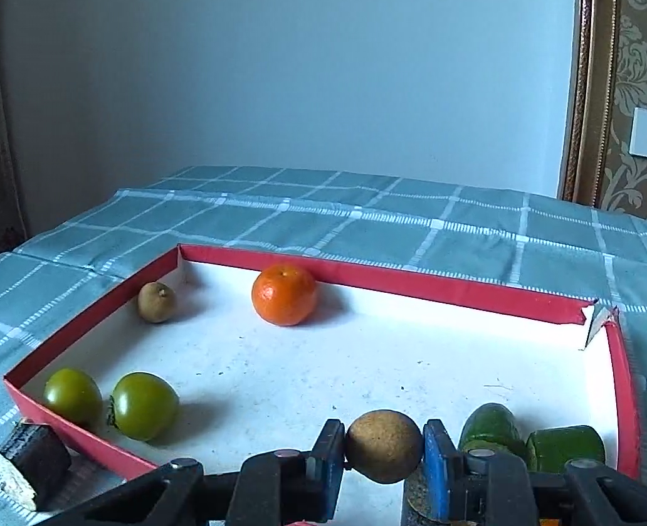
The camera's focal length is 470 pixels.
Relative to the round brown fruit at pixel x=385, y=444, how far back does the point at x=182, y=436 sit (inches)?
4.1 inches

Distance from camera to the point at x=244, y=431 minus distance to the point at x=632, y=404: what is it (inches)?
1.9 inches

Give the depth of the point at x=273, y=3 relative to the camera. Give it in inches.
31.0 inches

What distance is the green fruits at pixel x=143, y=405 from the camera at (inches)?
8.3 inches

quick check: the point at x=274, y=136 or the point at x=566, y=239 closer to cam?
the point at x=566, y=239

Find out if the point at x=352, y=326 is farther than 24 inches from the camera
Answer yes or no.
no

